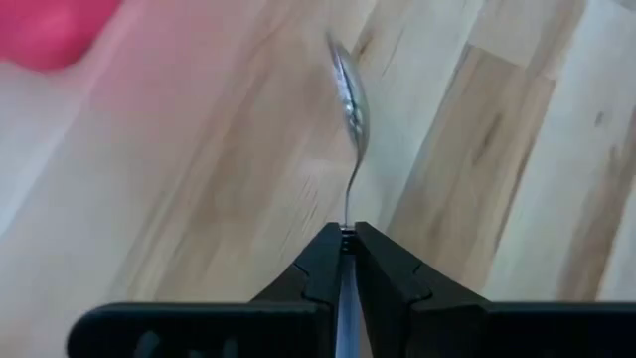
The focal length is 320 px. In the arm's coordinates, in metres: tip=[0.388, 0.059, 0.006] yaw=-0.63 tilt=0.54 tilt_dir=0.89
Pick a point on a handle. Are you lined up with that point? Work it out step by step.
Handle: pixel (347, 208)
Spot straight below the gripper: (344, 239)
Gap right in the image ~ 0.001 m
Gap up in the image ~ 0.013 m
Image right, in the arm's axes = (cos(yaw), sin(yaw)) = (cos(-0.63), sin(-0.63)) = (0.808, -0.589)
Image up, in the arm's axes = (-sin(yaw), cos(yaw)) = (0.589, 0.808)
Move = gap right * image right + gap up * image up = 0.001 * (0.808, -0.589) + 0.013 * (0.589, 0.808) = (0.008, 0.010) m
Goal = tip + move = (0.388, 0.059) + (0.008, 0.010) = (0.396, 0.069) m
Length of the move = sqrt(0.008**2 + 0.010**2) = 0.013 m
Lined up (within 0.02 m)? 0.013 < 0.02, so yes
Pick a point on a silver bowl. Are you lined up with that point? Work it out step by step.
Silver bowl: pixel (350, 94)
Spot straight below the gripper: (344, 239)
Gap right in the image ~ 0.003 m
Gap up in the image ~ 0.060 m
Image right, in the arm's axes = (cos(yaw), sin(yaw)) = (cos(-0.63), sin(-0.63)) = (0.808, -0.589)
Image up, in the arm's axes = (-sin(yaw), cos(yaw)) = (0.589, 0.808)
Move = gap right * image right + gap up * image up = 0.003 * (0.808, -0.589) + 0.060 * (0.589, 0.808) = (0.038, 0.047) m
Goal = tip + move = (0.388, 0.059) + (0.038, 0.047) = (0.426, 0.106) m
Length of the move = sqrt(0.038**2 + 0.047**2) = 0.060 m
Lined up (within 0.02 m)? 0.060 >= 0.02, so no
